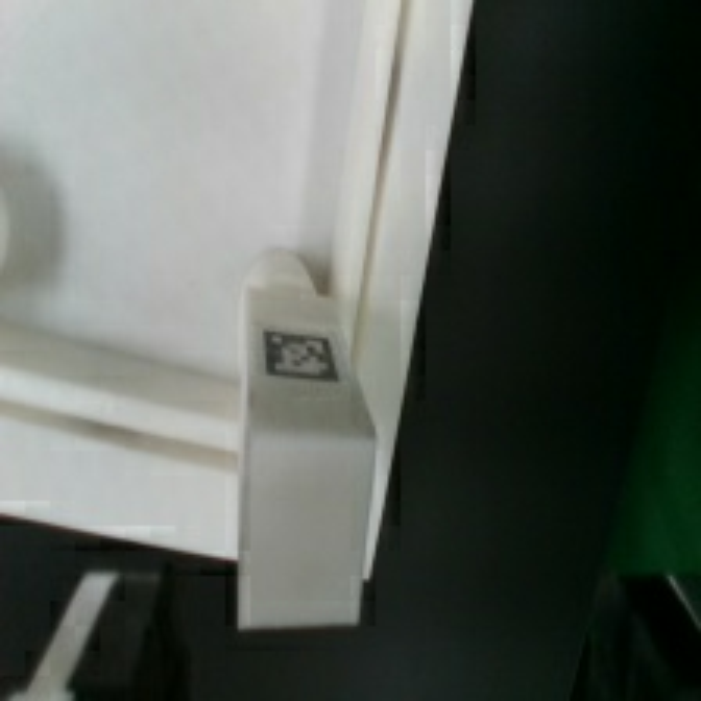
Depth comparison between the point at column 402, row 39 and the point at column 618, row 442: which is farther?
The point at column 618, row 442
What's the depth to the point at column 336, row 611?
12.6 centimeters
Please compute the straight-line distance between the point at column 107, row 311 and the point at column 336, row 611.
12.3 centimeters
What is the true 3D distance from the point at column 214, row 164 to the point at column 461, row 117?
10.5 centimeters
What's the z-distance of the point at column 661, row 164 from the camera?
24.5 centimeters
